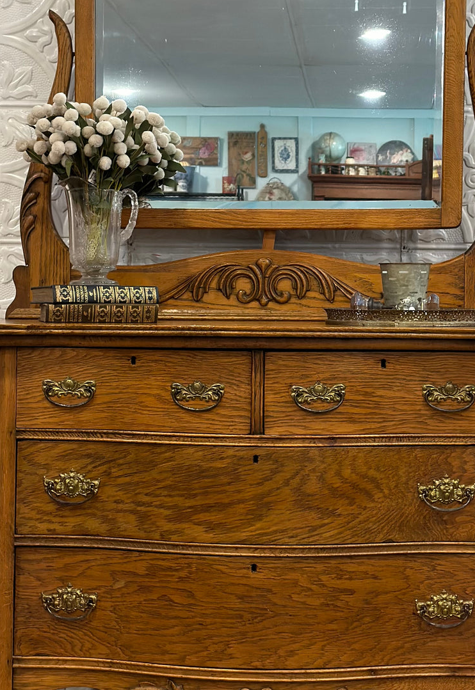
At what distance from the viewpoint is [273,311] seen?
2.12 m

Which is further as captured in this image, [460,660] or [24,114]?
[24,114]

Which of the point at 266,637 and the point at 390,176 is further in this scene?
the point at 390,176

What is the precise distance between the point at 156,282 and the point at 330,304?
0.48 metres

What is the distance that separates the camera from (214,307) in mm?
2168

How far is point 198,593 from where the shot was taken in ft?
5.69

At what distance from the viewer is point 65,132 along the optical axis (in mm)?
1915

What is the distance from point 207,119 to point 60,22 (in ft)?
1.63

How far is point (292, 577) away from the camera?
1717mm

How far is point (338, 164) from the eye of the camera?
216cm

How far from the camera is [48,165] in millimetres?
1985

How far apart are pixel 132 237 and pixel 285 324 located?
2.36 ft

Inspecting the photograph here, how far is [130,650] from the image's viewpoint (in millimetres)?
1761

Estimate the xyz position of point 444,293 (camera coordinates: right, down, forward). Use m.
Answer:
(0.57, -0.14, 2.14)

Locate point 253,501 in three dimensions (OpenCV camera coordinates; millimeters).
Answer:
(36, 341, 1717)

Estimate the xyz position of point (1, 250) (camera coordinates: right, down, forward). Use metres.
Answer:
(-0.70, -0.28, 2.35)

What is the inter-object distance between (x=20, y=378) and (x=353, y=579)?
858mm

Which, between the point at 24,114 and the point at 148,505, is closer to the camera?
the point at 148,505

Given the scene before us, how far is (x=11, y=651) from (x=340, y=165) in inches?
57.9

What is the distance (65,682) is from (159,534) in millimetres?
397

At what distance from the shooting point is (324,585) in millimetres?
1716
